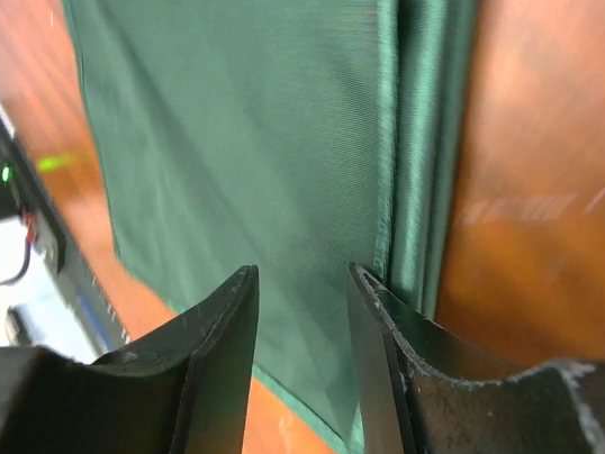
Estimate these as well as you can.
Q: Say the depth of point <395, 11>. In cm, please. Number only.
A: 10.6
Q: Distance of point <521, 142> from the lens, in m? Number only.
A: 0.100
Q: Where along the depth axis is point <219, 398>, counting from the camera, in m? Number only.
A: 0.088
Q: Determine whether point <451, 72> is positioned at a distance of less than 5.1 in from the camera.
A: yes
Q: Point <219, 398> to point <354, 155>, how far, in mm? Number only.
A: 78
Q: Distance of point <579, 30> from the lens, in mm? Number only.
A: 85
